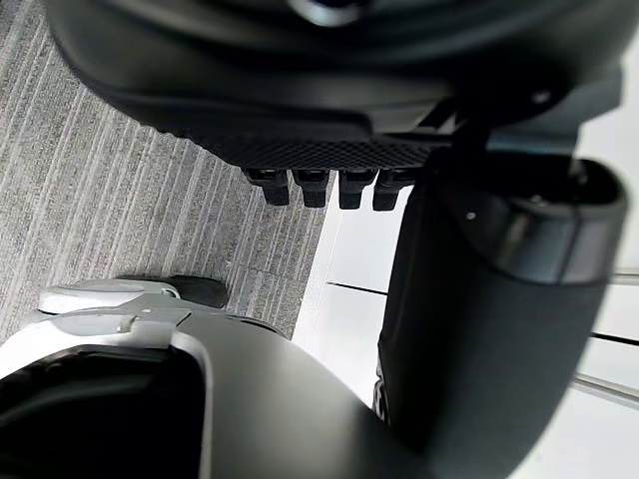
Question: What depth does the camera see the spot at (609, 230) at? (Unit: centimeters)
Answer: 4 cm

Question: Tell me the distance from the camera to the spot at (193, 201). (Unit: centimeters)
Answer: 54 cm

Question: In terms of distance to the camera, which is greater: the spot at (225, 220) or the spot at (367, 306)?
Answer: the spot at (225, 220)

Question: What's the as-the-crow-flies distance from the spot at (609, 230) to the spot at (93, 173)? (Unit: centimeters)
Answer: 62 cm

